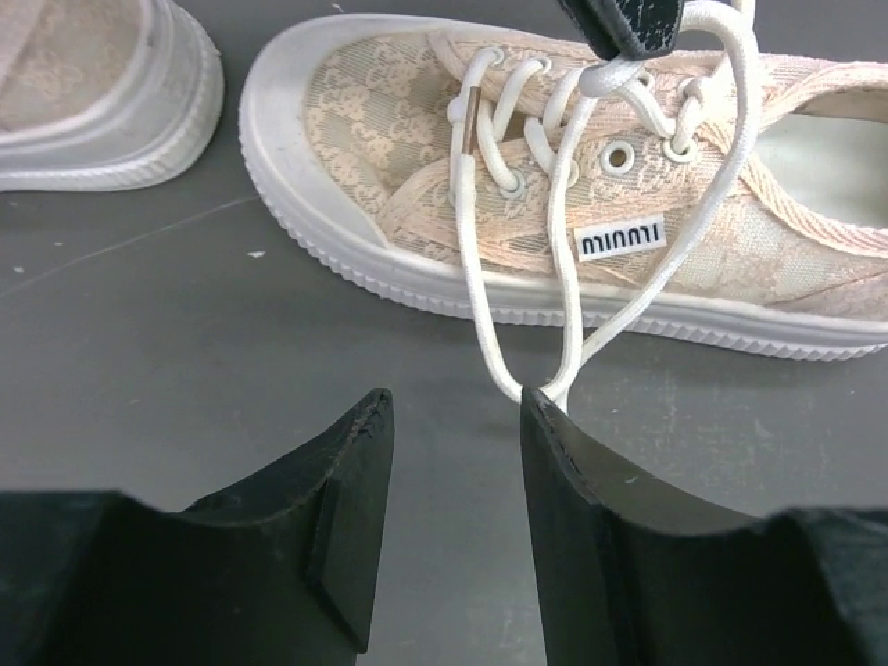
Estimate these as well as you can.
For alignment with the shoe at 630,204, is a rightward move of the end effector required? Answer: yes
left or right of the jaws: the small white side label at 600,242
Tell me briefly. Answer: My answer: right.
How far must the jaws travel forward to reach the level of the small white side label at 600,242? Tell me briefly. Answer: 3.8 cm.
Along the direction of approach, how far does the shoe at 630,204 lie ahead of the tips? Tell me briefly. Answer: Roughly 4.1 cm.
